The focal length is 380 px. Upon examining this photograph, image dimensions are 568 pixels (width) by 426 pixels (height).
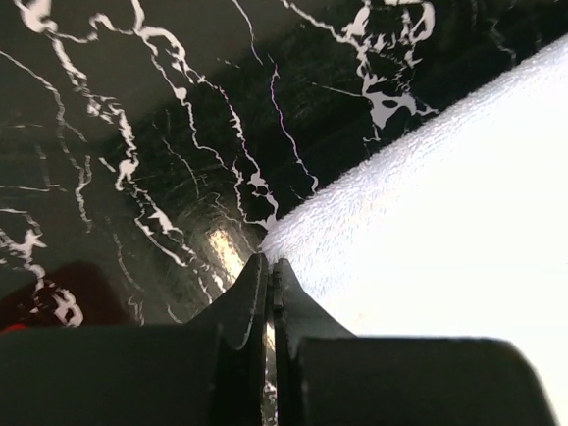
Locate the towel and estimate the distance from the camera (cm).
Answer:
(452, 226), 20.5 cm

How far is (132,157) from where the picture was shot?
9.23 inches

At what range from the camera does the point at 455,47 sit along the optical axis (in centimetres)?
23.0

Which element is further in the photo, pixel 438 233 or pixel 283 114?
pixel 283 114

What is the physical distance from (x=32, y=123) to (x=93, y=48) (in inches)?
2.32

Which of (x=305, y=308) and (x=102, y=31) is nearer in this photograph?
(x=305, y=308)

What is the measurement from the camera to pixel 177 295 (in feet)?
0.829

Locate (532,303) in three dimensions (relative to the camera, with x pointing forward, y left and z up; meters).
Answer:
(0.237, -0.154, -0.056)

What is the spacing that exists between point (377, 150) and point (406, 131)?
0.021 metres

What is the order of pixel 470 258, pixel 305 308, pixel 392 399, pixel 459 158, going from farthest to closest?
1. pixel 470 258
2. pixel 459 158
3. pixel 305 308
4. pixel 392 399

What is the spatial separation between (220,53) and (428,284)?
0.588ft

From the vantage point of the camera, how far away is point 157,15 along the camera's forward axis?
220 millimetres

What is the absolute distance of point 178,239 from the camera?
0.245m

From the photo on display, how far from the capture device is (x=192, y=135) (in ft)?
0.766

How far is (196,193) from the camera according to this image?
0.240 metres

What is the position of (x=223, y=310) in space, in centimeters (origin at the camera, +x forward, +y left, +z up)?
(9.3, 1.5, -2.4)

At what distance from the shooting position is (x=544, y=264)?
22.9 cm

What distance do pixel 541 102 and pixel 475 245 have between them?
79mm
